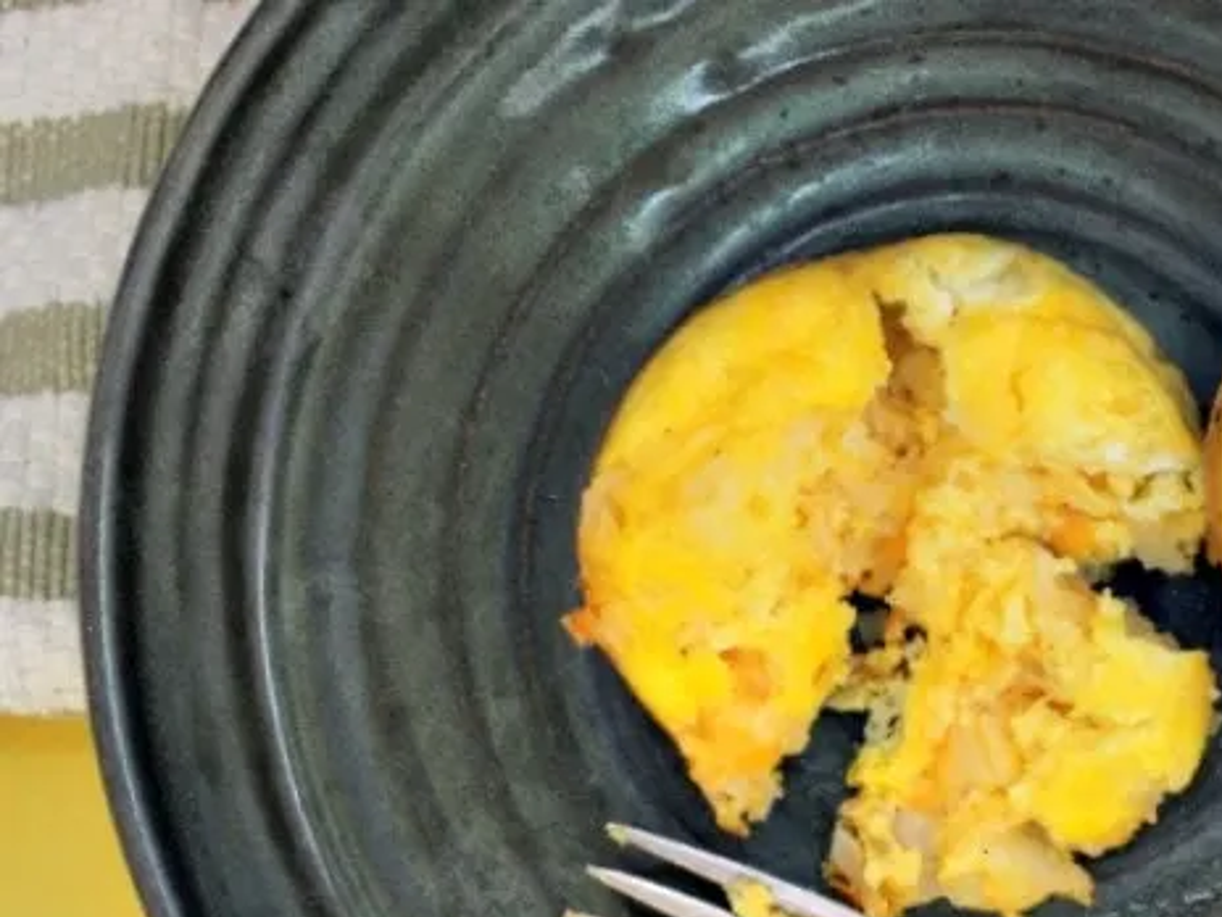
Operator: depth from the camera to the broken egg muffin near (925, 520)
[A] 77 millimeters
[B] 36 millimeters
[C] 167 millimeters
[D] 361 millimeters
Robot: D
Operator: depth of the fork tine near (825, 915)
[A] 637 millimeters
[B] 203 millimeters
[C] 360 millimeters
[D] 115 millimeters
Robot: C
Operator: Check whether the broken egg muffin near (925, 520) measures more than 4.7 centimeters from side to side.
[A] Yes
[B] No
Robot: A
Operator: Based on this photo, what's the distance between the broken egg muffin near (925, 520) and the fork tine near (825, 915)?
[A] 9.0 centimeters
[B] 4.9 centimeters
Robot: B
